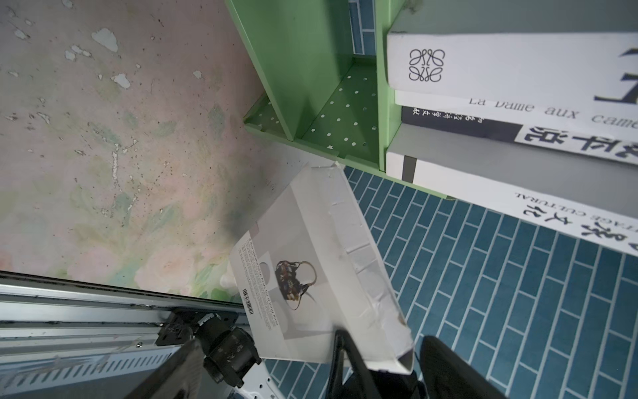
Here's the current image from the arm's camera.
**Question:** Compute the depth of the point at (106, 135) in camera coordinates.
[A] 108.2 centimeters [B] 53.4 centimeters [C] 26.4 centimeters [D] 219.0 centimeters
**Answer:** [C] 26.4 centimeters

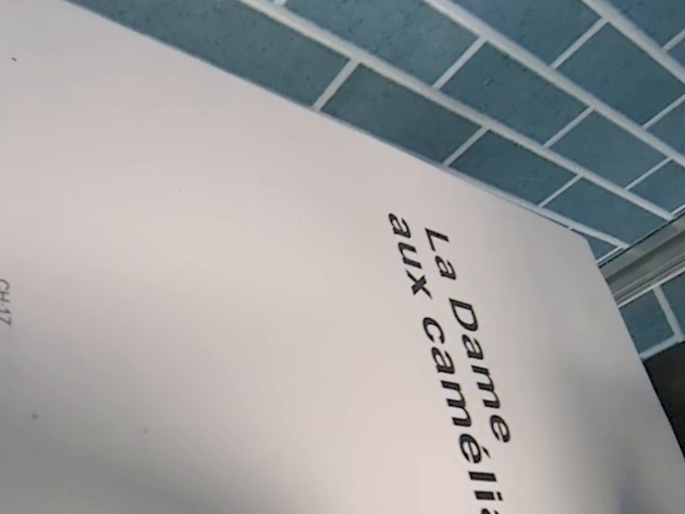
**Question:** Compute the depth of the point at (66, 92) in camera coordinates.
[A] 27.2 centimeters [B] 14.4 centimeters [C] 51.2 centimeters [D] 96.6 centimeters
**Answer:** [B] 14.4 centimeters

